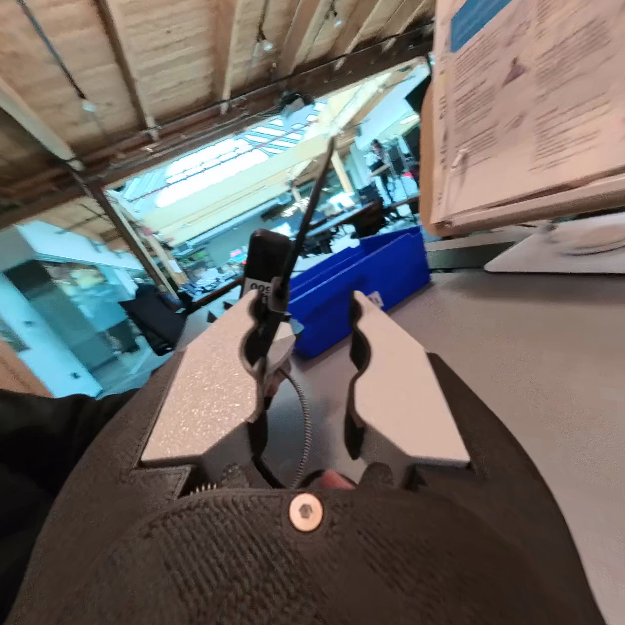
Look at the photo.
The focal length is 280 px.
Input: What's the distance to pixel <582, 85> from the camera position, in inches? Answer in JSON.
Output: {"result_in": 10.7}
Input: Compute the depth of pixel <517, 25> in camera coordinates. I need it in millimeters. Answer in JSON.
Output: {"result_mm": 319}
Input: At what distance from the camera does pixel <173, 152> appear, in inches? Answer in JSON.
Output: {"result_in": 188.2}
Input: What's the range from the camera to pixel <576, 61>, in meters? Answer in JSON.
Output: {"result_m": 0.275}
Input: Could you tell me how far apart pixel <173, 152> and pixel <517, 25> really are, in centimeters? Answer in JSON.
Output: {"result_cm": 568.9}
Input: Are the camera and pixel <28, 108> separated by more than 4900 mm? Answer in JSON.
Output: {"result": false}
